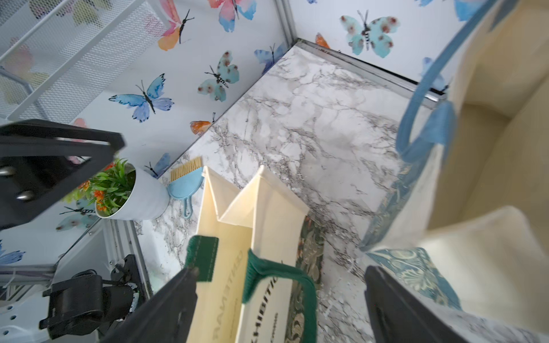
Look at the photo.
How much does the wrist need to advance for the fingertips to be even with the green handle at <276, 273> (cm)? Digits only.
5.1
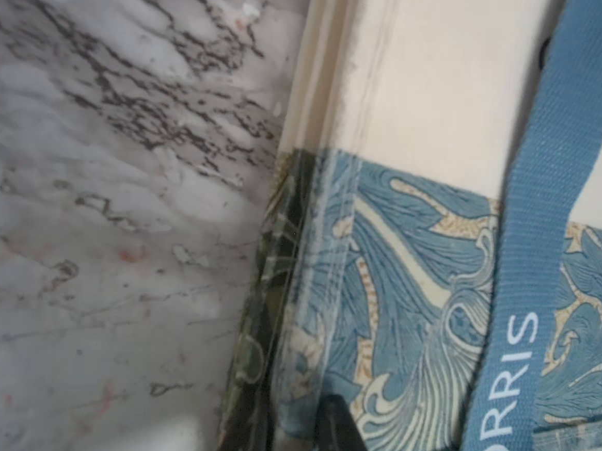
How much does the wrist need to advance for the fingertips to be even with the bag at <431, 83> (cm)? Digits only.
3.7
